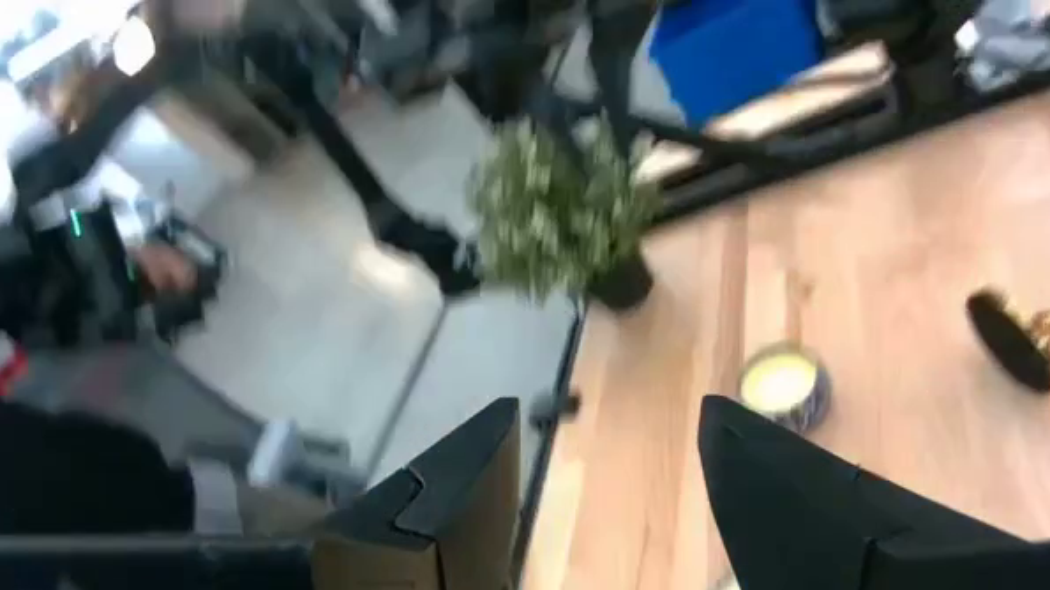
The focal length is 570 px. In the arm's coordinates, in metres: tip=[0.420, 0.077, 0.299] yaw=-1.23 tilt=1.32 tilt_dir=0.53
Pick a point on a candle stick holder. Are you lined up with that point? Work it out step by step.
Candle stick holder: at (1015, 336)
Going straight down, the gripper lands: below the image
Gap right in the image ≈ 0.133 m
Gap up in the image ≈ 0.168 m
Image right, in the arm's axes = (cos(yaw), sin(yaw)) = (cos(-1.23), sin(-1.23)) = (0.334, -0.942)
Image up, in the arm's axes = (-sin(yaw), cos(yaw)) = (0.942, 0.334)
Move = gap right * image right + gap up * image up = 0.133 * (0.334, -0.942) + 0.168 * (0.942, 0.334) = (0.203, -0.069) m
Target = tip + move = (0.420, 0.077) + (0.203, -0.069) = (0.623, 0.008) m
Distance to move = sqrt(0.203^2 + (-0.069)^2) = 0.214 m
Lined up (within 0.02 m)? 0.214 >= 0.02, so no
